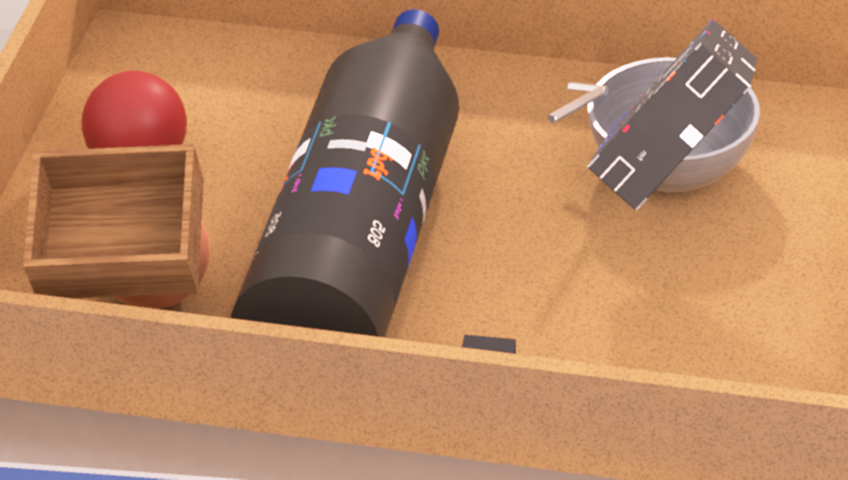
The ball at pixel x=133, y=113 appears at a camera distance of 6.0 feet.
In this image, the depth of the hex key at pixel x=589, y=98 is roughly 6.0 feet.
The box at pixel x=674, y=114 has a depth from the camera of 5.3 feet.
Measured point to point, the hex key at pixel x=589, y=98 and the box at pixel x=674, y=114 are 0.7 feet apart.
